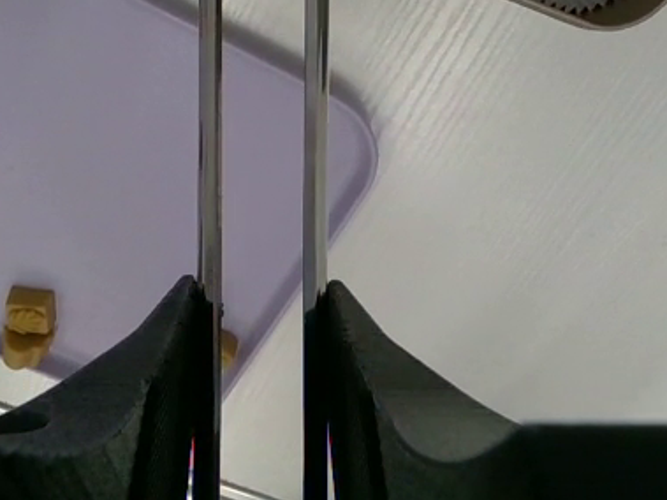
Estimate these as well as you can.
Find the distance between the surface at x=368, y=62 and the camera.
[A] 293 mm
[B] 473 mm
A
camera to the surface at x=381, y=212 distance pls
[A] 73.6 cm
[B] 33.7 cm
B
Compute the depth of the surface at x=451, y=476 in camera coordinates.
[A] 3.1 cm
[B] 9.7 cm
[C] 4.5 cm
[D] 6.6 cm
C
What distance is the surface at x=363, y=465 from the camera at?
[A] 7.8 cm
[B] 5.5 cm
A
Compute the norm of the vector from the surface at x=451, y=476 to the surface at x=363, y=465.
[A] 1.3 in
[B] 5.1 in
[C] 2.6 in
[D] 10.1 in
A
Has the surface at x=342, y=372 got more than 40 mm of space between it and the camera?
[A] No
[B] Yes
B
